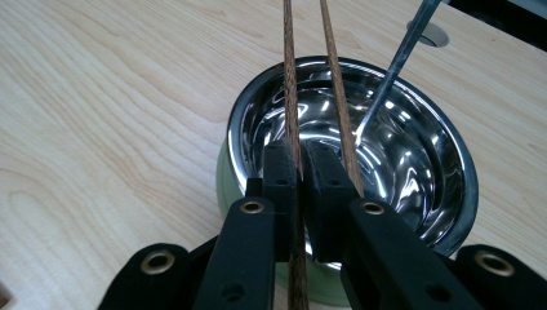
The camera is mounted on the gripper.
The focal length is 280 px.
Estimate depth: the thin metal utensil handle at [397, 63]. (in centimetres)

18.2

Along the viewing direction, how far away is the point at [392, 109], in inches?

7.3

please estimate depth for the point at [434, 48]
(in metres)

0.303

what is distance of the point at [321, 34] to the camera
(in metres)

0.287

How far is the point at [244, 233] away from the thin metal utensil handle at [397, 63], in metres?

0.167

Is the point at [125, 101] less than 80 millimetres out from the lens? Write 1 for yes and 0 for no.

0

